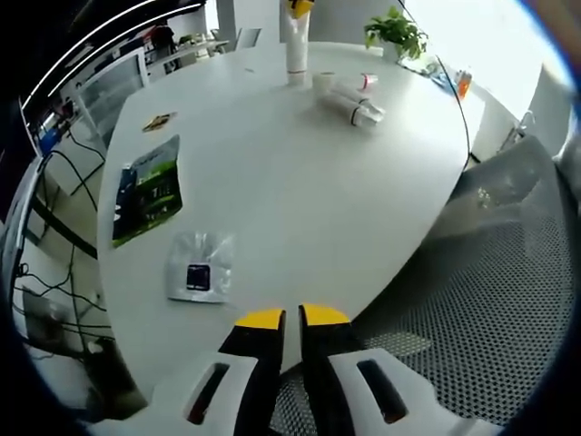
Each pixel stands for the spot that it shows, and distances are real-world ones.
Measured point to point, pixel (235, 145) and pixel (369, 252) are 20.2cm apart.
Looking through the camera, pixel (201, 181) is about 19.9cm away.
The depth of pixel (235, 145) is 23.1cm.
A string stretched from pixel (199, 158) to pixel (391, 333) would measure 28.2cm.
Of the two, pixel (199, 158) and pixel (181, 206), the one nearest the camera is pixel (181, 206).
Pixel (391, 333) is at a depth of 12.0cm.
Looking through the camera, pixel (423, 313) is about 12.4cm away.
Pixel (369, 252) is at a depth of 15.8cm.
